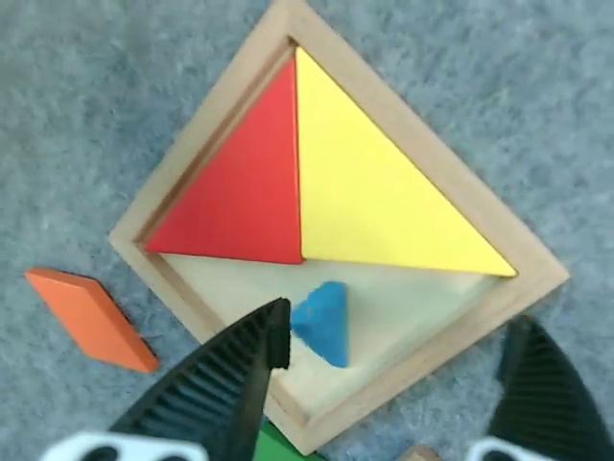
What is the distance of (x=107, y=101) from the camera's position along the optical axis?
0.173 meters

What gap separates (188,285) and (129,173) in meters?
0.052

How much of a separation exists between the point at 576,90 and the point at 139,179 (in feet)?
0.513

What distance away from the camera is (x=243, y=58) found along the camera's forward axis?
141 mm

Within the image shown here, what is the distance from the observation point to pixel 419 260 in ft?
0.446

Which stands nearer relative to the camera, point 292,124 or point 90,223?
point 292,124

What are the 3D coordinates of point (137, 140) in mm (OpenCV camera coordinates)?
(-72, -36, 173)

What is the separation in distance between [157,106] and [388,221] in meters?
0.099

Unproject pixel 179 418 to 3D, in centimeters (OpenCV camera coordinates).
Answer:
(-2.6, 3.5, 8.2)

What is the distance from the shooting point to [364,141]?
0.438ft

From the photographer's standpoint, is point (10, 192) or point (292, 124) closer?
point (292, 124)

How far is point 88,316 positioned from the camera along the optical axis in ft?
0.635

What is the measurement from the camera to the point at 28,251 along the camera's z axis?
8.25 inches

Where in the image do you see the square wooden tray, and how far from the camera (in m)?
(208, 133), 0.151 m

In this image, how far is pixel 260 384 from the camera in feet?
0.335

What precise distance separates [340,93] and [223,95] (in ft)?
0.136

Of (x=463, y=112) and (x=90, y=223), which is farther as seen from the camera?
(x=90, y=223)

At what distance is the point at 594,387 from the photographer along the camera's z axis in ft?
0.454
